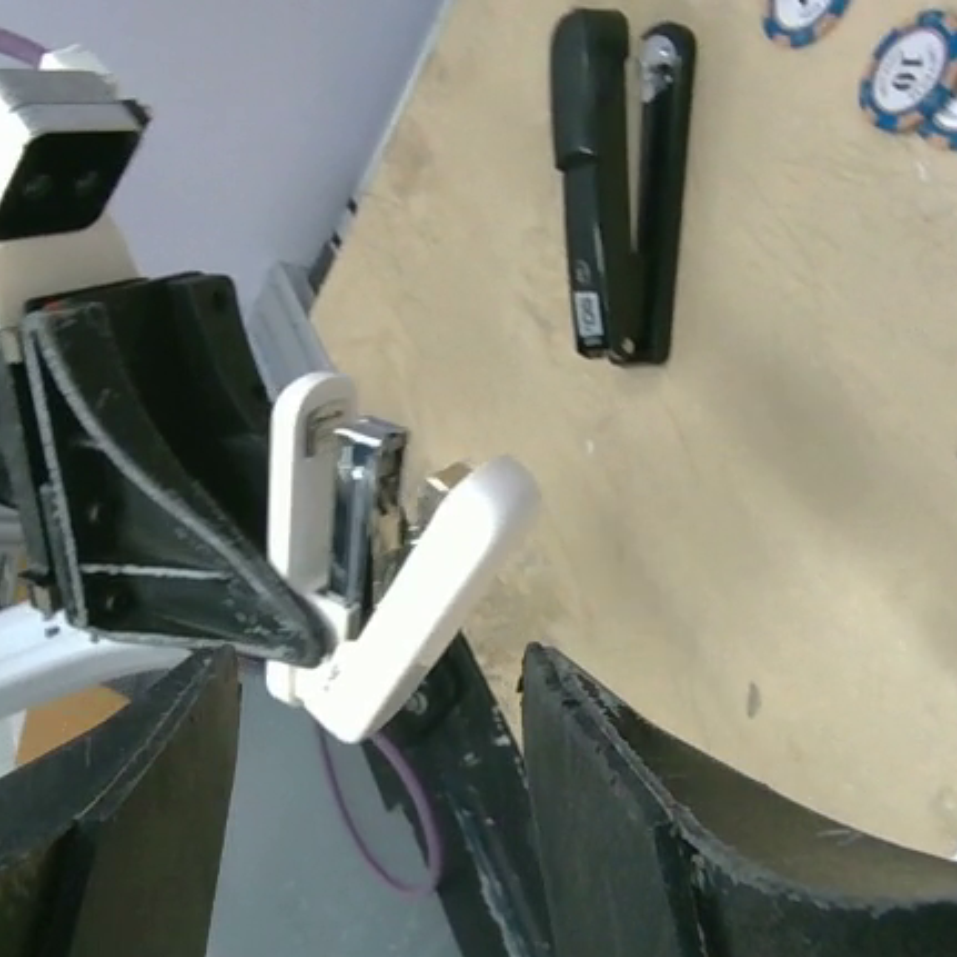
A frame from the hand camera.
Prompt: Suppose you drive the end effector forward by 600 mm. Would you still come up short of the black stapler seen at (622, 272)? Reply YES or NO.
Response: NO

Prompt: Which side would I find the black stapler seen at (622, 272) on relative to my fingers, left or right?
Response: right

